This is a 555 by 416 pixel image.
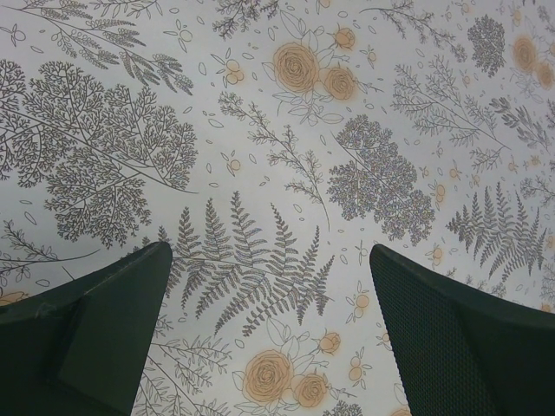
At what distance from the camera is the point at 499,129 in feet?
1.16

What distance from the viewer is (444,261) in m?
0.32

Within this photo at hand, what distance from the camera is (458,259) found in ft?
1.08

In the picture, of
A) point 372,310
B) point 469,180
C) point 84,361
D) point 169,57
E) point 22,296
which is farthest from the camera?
point 469,180

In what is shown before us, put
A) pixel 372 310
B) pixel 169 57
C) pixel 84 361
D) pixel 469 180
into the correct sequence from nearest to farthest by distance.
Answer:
pixel 84 361
pixel 169 57
pixel 372 310
pixel 469 180

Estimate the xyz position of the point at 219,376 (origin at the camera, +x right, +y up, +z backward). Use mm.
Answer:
(-36, -117, -240)

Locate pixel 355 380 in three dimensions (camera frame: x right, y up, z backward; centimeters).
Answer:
(7.1, -14.2, -28.3)

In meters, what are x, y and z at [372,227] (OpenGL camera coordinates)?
(0.087, -0.014, -0.291)

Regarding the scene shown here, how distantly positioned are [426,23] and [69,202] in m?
0.34

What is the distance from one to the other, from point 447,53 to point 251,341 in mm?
319

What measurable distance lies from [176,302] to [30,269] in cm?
8.8

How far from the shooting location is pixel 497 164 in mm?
352

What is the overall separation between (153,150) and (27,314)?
0.544ft

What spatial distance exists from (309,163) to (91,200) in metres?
0.16

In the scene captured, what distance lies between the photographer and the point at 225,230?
0.794 ft

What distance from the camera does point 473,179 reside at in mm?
338

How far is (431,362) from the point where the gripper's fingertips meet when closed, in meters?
0.08

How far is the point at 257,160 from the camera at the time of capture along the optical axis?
0.25m

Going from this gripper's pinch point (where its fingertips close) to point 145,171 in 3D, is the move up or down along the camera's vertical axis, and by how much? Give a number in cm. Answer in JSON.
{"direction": "up", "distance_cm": 4.4}

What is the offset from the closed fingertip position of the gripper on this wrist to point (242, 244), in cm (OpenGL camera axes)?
(-1.9, -0.6, -9.7)

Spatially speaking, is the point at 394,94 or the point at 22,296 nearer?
the point at 22,296

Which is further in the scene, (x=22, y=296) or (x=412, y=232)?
(x=412, y=232)

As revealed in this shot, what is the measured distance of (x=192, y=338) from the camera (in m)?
0.23

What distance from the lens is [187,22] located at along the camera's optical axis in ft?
0.76

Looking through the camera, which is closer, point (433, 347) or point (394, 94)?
point (433, 347)

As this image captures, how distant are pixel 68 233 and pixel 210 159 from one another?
0.329ft

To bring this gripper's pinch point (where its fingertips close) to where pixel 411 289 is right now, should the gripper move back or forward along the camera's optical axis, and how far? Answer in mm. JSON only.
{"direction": "back", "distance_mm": 43}
